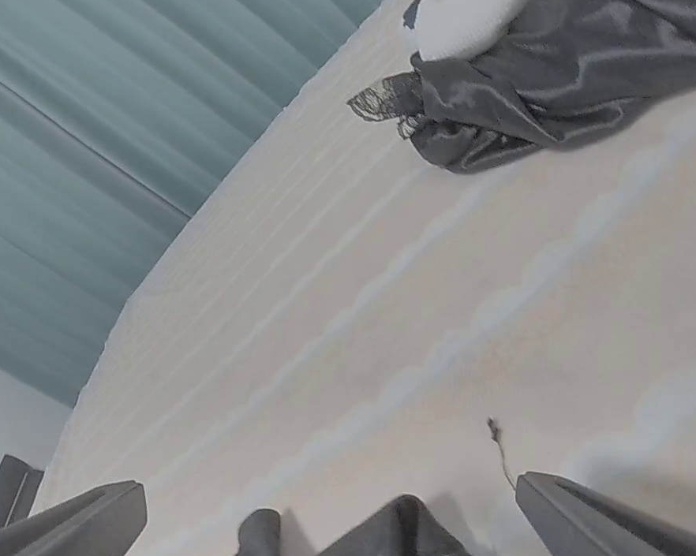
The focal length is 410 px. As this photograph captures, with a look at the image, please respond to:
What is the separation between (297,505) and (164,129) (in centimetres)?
155.3

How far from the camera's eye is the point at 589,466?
10.8 cm

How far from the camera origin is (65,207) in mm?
1506

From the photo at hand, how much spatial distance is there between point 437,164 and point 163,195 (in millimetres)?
1539

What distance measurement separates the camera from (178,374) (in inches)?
17.61

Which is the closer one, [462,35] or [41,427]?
[462,35]

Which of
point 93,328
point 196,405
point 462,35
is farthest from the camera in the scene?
point 93,328

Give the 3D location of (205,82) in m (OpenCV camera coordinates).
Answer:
(-0.508, -0.711, 1.344)

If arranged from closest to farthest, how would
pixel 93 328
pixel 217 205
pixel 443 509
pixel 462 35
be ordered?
pixel 443 509 → pixel 462 35 → pixel 217 205 → pixel 93 328

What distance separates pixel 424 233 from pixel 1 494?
2590mm

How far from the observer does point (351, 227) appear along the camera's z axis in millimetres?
321

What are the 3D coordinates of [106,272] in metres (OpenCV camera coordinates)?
(-1.117, -0.027, 1.707)

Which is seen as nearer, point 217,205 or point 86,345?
point 217,205

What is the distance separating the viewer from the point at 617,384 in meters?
0.116

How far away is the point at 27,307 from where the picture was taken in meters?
1.736

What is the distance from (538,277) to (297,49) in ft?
4.709

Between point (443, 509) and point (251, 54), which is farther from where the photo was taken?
point (251, 54)

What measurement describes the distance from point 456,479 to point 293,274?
9.74 inches

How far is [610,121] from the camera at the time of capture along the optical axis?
16.6cm

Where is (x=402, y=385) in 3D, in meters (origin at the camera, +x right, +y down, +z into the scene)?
(0.026, 0.050, 0.186)

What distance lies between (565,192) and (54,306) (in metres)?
2.246

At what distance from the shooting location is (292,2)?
48.64 inches

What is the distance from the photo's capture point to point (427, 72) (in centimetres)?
23.5
